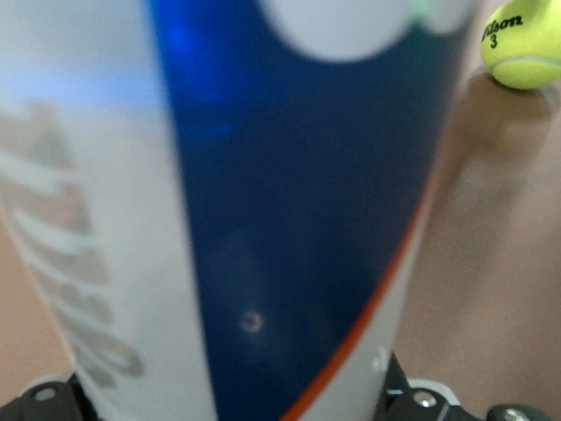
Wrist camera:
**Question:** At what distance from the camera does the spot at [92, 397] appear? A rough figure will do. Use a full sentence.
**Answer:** The distance from the camera to the spot at [92, 397] comes out to 12 centimetres.

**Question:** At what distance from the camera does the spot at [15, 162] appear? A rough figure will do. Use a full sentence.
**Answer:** The distance from the camera to the spot at [15, 162] comes out to 13 centimetres.

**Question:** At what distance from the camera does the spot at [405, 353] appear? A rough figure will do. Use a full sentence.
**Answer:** The distance from the camera to the spot at [405, 353] comes out to 20 centimetres.

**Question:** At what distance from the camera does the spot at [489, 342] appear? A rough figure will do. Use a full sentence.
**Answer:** The distance from the camera to the spot at [489, 342] comes out to 20 centimetres.

